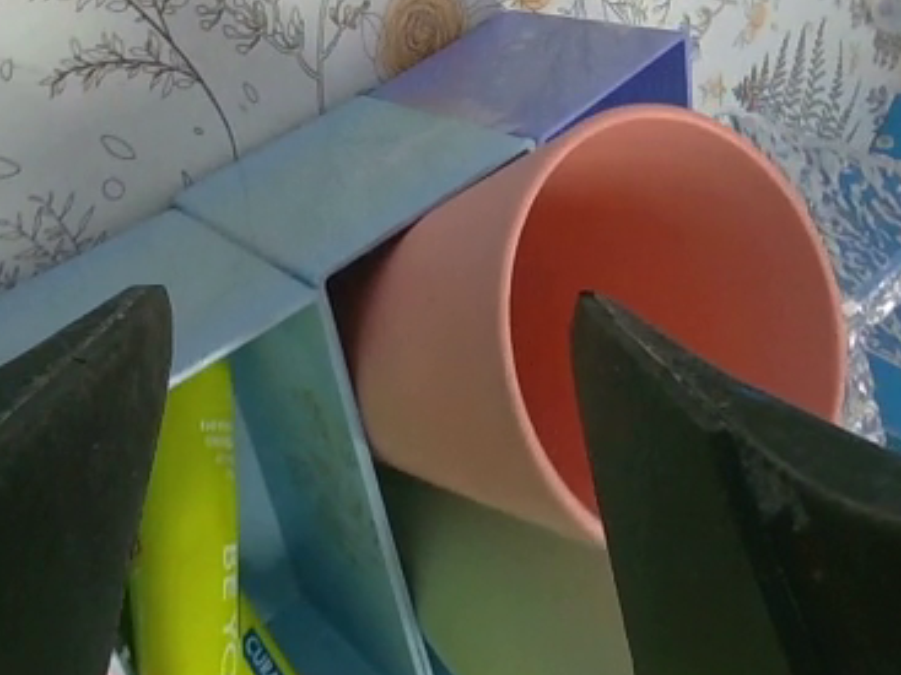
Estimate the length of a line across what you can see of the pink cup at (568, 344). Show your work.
True span ≈ 11.4 cm
Opposite edges: (373, 448), (809, 216)
Span in pixels = √((809 - 373)² + (448 - 216)²) = 494 px
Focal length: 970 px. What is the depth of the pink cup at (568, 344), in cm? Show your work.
Depth = focal length · true span / span in pixels = 970 · 11.4 / 494 = 22.4 cm
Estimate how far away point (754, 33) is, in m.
0.460
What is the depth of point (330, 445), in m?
0.249
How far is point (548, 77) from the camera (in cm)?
28.1
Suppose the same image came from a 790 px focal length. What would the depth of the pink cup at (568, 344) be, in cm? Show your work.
Depth = focal length · true span / span in pixels = 790 · 11.4 / 494 = 18.2 cm
